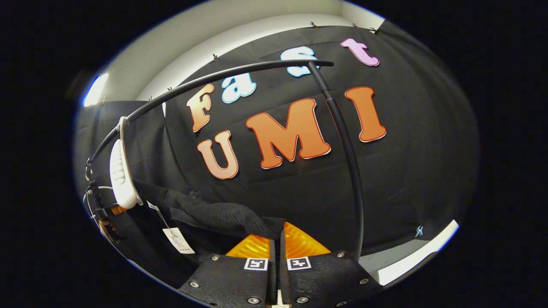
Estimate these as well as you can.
**Can you tell how far the black rail located at (214, 77) is from the camera in m?**
0.186 meters

**does the camera sit more than 1.4 meters from pixel (260, 174)
(yes/no)**
no

**depth from camera for pixel (274, 193)
[m]**
0.744 meters

**From the camera's point of view, is pixel (307, 96) or pixel (168, 114) farther away?**
pixel (168, 114)

**Is pixel (389, 167) or pixel (182, 134) the nearer one?**
pixel (389, 167)

**distance camera pixel (253, 83)
[m]**
0.703 meters

